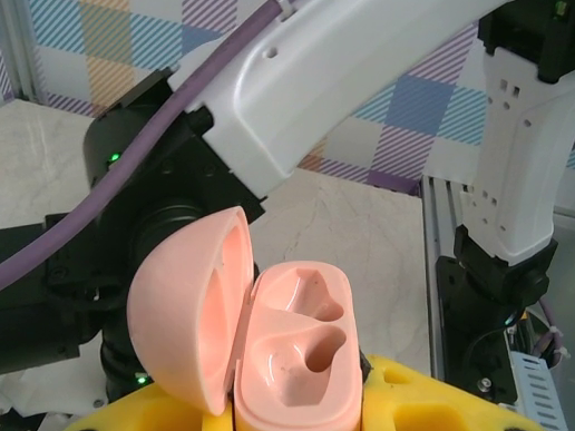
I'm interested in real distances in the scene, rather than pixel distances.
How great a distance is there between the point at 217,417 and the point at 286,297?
3.0 centimetres

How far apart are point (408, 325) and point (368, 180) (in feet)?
1.160

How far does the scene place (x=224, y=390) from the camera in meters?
0.068

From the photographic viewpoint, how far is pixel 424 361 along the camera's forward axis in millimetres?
454

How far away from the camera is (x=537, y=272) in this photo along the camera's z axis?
40.0 cm

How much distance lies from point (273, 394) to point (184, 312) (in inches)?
0.72

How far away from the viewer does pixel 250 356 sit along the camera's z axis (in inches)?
2.80

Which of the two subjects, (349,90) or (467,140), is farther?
(467,140)

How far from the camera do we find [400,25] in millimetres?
185

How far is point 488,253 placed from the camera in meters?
0.400

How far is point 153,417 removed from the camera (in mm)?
71

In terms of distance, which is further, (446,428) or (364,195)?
(364,195)

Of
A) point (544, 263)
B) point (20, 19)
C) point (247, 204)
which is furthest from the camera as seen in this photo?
point (20, 19)

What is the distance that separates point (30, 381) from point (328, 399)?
0.275 meters

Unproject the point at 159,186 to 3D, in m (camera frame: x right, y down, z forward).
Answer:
(-0.051, -0.012, 0.176)

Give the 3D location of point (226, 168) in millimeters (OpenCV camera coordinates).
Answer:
(-25, -20, 184)

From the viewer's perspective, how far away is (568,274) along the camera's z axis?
0.601 metres

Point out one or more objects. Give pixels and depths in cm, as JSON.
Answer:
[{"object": "open case", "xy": [298, 366], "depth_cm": 7.4}]
